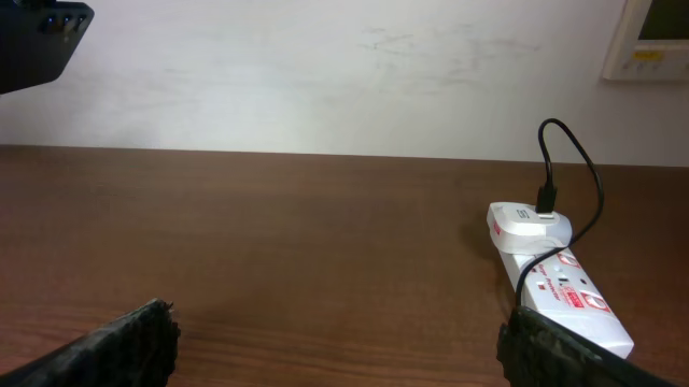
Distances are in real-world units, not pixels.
The direct distance between the spot at (579, 245) and the spot at (197, 352) works out to 41 centimetres.
From where the picture was taken, the spot at (109, 109) is about 64 centimetres away.
The picture puts the spot at (576, 197) at a depth of 49 centimetres.
The depth at the spot at (592, 177) is 53 centimetres.
Measured point to point, the spot at (592, 177) and the spot at (109, 109) are 83 centimetres apart.
Of the spot at (578, 310) and the spot at (267, 165), the more distant from the viewpoint is the spot at (267, 165).
